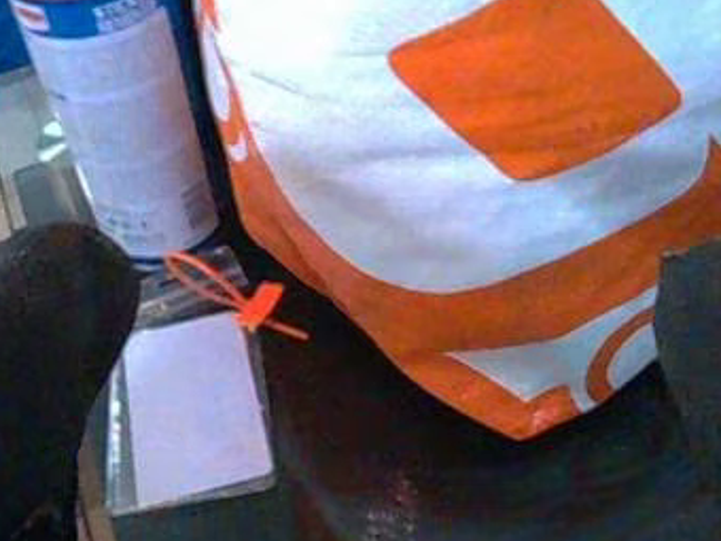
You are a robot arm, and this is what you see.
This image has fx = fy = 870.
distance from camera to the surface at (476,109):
22.5 cm.
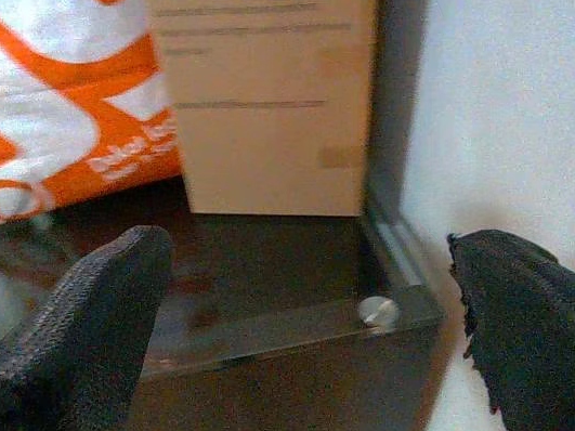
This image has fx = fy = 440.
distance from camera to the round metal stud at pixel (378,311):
35.8 cm.
